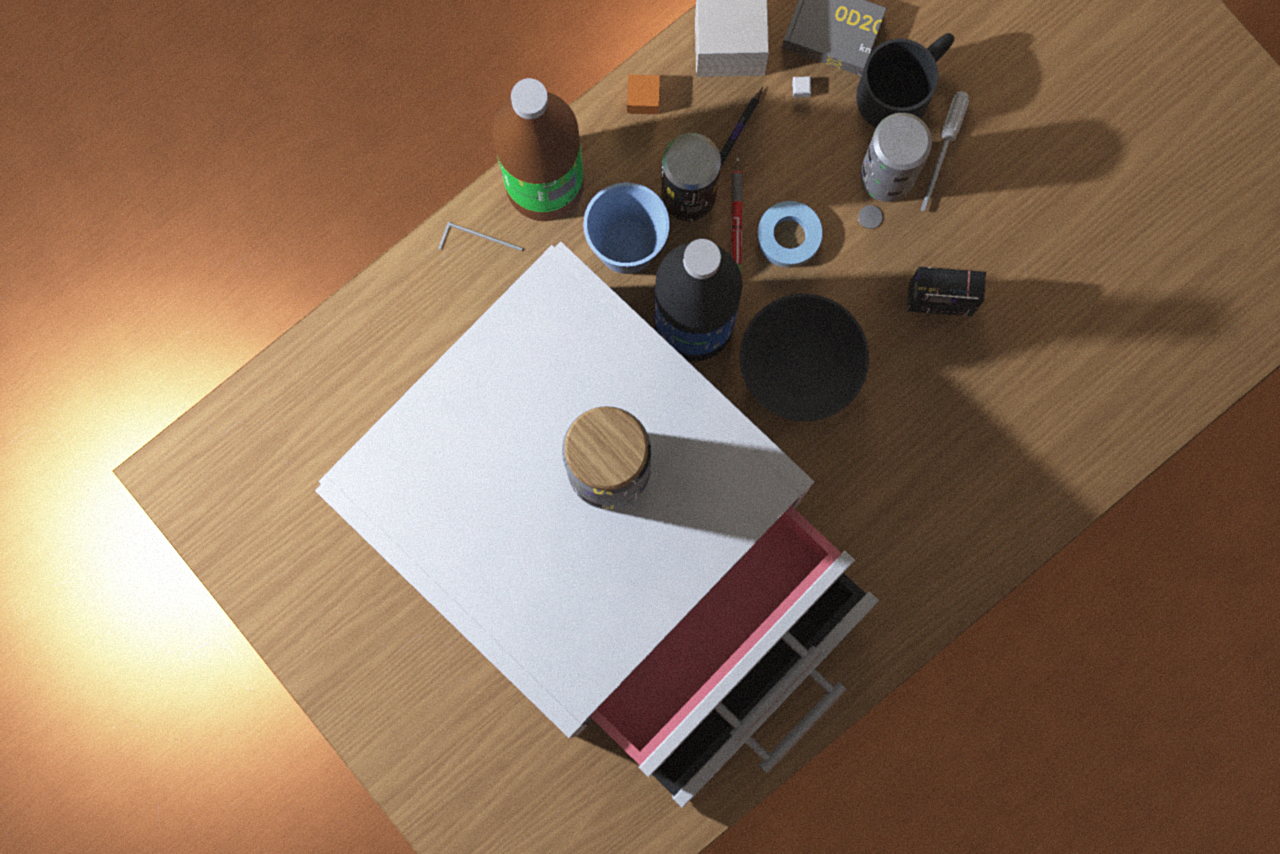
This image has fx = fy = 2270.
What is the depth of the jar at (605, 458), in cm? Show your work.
Physical size ≈ 6.8 cm
Edges: (563, 458), (650, 458)
Size in pixels = 650 - 563 = 87 px
Distance from the camera = focal length · physical size / size in pixels = 2270 · 6.8 / 87 = 177.4 cm
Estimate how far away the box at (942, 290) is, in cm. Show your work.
Physical size ≈ 6.9 cm
Edges: (908, 288), (984, 294)
Size in pixels = √((984 - 908)² + (294 - 288)²) = 76 px
Distance from the camera = focal length · physical size / size in pixels = 2270 · 6.9 / 76 = 206.1 cm
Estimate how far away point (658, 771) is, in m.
2.02
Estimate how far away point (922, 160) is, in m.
2.05
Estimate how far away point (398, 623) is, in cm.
212.3
